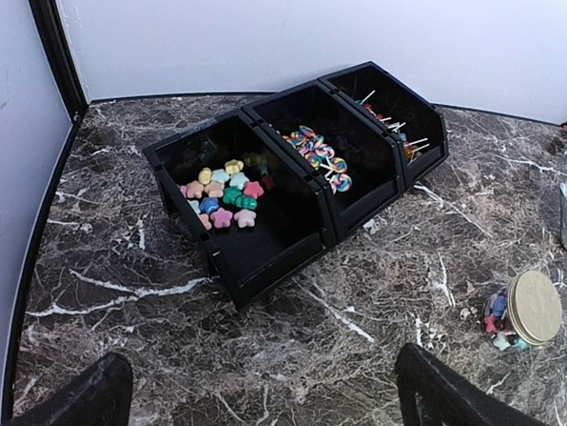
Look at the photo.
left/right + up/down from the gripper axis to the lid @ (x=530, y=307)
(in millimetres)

right 281 mm, down 115 mm

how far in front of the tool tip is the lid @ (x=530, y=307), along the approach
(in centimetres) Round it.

12 cm

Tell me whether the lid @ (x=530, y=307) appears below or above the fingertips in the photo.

above

